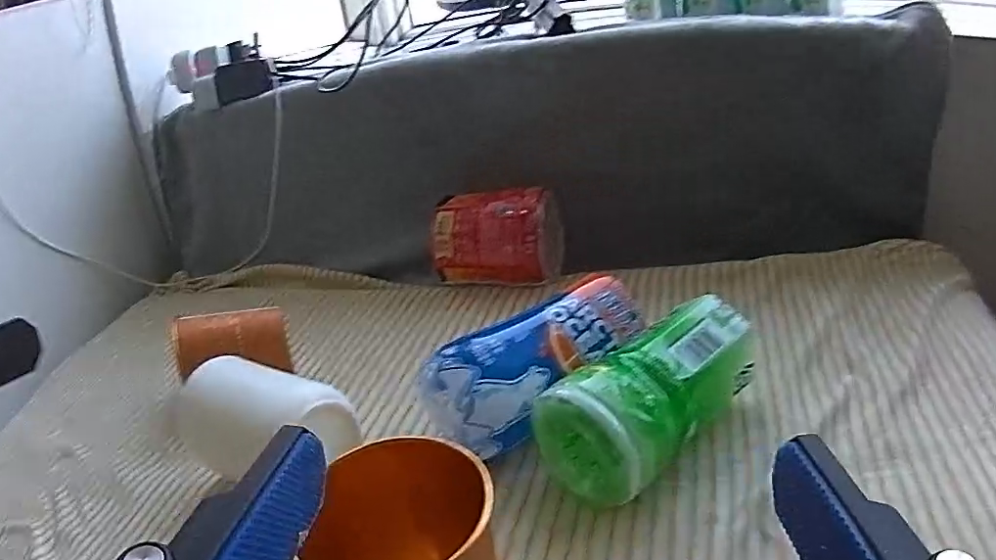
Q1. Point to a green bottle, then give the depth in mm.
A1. (x=639, y=403), 258 millimeters

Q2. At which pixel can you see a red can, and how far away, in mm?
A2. (x=499, y=234), 477 millimeters

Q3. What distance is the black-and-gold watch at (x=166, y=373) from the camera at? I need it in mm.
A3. black-and-gold watch not found

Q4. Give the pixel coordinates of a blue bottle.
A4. (x=521, y=364)

